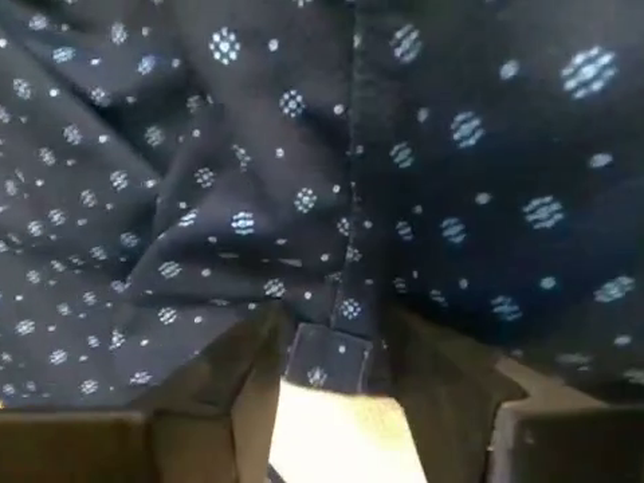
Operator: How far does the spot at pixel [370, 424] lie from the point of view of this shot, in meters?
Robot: 0.125 m
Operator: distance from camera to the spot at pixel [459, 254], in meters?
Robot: 0.094 m
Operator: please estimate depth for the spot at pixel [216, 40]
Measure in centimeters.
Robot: 9.3 cm
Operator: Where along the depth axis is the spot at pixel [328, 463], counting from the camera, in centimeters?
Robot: 13.6 cm
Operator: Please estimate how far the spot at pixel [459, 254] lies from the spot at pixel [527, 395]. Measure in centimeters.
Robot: 3.7 cm
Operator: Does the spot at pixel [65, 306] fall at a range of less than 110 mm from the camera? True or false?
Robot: False
